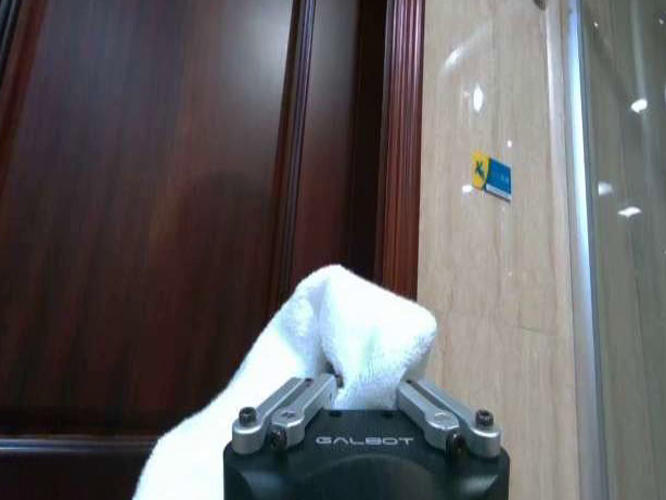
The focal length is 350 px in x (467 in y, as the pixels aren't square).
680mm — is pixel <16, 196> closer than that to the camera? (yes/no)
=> Yes.
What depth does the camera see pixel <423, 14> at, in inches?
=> 27.9in.
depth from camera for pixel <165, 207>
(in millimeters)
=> 565mm.
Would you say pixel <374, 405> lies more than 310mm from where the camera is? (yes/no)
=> No.
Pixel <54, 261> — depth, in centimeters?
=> 49.2cm.
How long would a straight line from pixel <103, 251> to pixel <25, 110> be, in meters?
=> 0.176m.
